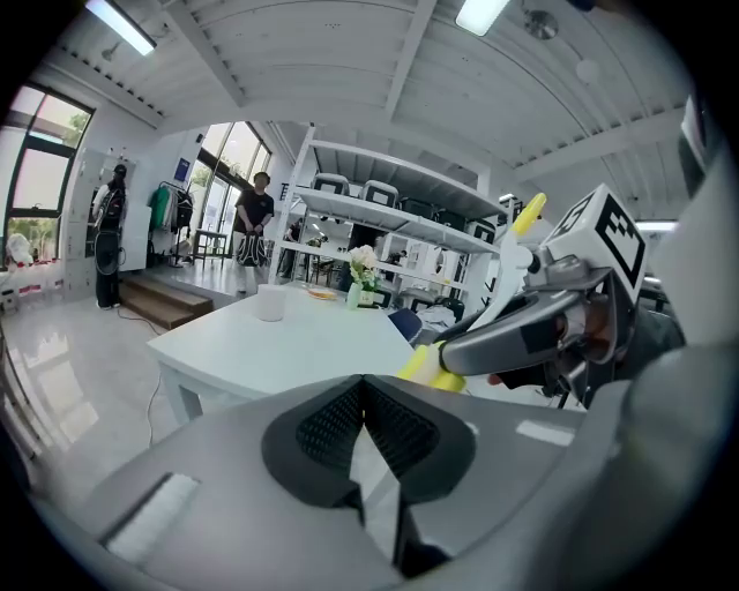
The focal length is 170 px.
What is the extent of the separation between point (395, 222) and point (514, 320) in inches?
62.87

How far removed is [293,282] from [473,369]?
1790mm

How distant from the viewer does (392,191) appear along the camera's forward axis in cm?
129.7

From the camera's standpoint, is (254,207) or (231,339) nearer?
(231,339)

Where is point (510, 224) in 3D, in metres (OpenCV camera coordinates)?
(1.421, -0.675, 1.336)

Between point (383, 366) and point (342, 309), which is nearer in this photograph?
point (383, 366)

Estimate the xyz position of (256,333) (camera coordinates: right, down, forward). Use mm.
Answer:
(-264, 97, 378)

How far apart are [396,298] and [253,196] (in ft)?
7.628

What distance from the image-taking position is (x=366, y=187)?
1252 mm

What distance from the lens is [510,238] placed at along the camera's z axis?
13.1 centimetres

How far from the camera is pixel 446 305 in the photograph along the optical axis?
1.678 m

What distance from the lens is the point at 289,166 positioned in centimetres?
649.9

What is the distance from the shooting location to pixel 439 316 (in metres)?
1.462

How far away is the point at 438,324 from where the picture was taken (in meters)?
1.425

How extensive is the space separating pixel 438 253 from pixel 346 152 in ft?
13.952

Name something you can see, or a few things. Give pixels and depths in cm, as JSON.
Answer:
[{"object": "person", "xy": [252, 219], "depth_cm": 202.6}]

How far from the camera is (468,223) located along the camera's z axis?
1486mm

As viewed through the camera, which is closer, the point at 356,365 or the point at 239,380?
the point at 239,380
